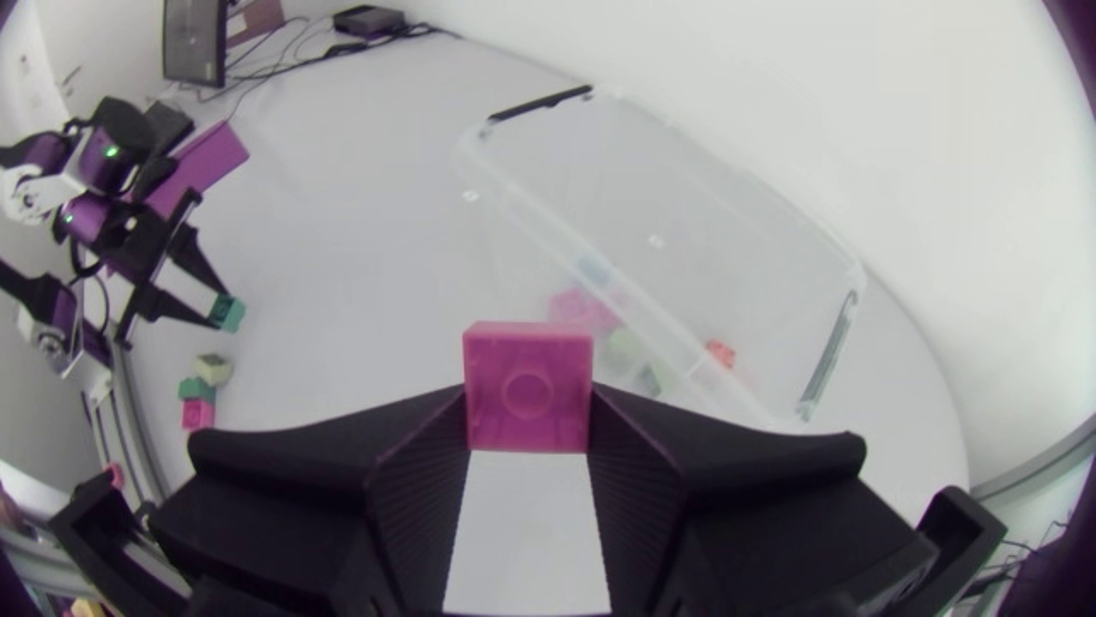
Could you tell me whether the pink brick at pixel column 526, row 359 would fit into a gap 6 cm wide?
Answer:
Yep.
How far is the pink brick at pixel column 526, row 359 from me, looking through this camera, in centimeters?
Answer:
9.2 cm.
